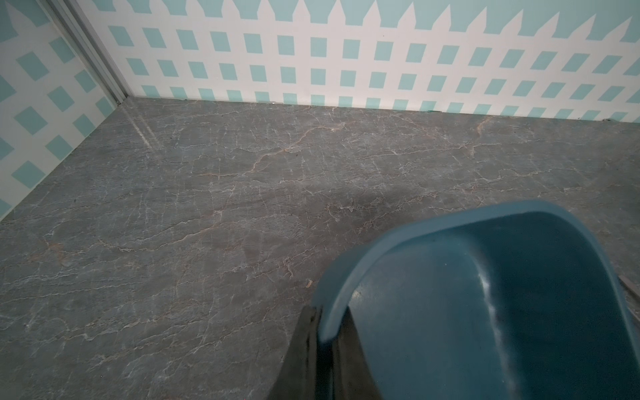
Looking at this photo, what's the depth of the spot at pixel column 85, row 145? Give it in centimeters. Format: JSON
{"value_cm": 35.6}
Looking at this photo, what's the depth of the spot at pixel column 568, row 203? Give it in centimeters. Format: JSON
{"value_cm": 31.5}
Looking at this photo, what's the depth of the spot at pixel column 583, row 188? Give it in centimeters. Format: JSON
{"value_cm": 33.3}
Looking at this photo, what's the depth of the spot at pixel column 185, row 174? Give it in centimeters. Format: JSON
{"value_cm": 32.6}
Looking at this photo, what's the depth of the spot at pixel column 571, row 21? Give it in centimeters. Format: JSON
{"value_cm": 36.1}
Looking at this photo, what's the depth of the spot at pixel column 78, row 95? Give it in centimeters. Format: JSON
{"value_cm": 39.9}
